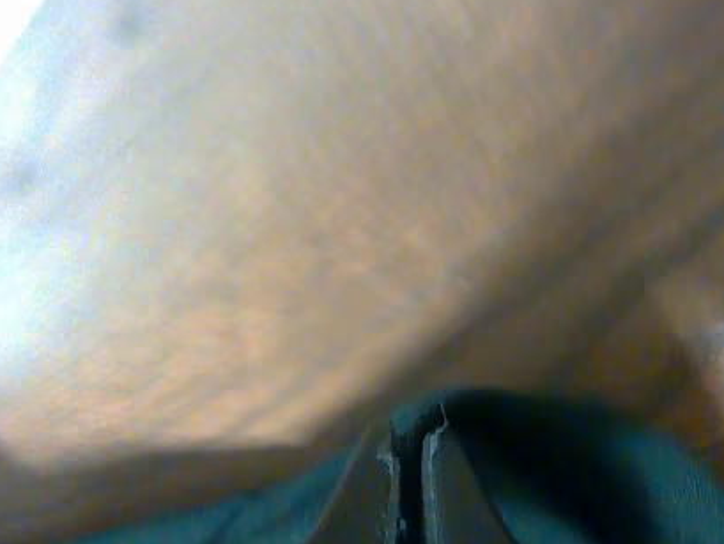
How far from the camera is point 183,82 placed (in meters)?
0.27

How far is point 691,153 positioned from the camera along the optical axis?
13.3 centimetres

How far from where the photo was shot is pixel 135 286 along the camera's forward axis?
11.38 inches

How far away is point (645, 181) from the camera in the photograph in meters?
0.14

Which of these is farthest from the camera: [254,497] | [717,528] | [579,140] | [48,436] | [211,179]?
[48,436]

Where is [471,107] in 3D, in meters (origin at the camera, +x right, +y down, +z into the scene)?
(0.034, -0.051, 0.173)

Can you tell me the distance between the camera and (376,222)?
19.6cm

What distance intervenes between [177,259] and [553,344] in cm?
17.7

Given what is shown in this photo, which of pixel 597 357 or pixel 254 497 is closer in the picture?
pixel 597 357

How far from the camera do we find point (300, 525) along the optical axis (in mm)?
212

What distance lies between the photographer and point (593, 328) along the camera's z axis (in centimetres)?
14.9

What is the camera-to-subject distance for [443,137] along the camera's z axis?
0.18 meters

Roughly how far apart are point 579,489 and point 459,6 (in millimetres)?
146

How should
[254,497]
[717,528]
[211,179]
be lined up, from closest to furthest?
[717,528] < [254,497] < [211,179]

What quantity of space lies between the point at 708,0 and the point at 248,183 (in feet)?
0.56

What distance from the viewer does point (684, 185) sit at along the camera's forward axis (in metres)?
0.13

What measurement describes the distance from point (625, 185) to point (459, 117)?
56 mm

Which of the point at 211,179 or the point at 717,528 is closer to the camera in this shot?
the point at 717,528

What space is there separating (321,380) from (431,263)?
6.3 centimetres

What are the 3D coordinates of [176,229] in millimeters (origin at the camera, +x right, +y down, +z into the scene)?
(-84, -20, 269)

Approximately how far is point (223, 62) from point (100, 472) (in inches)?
8.39

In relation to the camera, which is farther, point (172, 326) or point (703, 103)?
point (172, 326)

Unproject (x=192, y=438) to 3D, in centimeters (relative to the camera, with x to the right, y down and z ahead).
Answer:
(-7.3, 7.2, 25.8)
